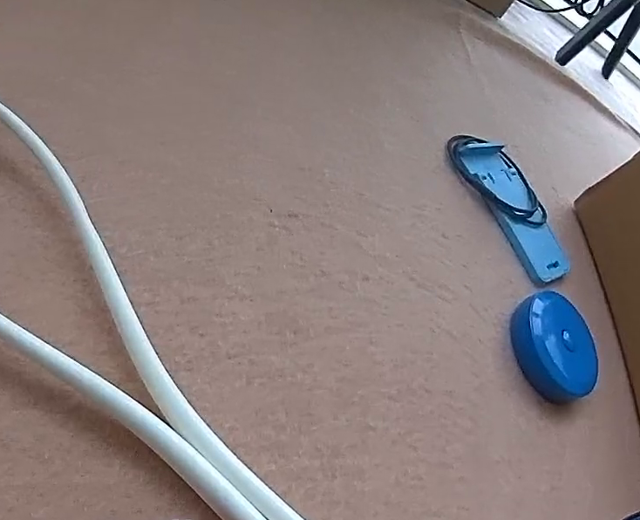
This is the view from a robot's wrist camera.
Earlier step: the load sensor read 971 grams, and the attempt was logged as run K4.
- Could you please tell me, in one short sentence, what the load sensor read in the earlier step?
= The load sensor read 971 grams.
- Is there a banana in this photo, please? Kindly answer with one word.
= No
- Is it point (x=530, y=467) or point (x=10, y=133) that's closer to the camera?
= point (x=10, y=133)
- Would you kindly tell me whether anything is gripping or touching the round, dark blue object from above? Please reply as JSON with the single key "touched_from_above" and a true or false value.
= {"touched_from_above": false}
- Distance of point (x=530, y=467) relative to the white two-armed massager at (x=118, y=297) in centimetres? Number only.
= 15.6
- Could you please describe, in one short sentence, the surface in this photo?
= The surface is a tan or beige, fabric-like covering with a slightly rough texture.
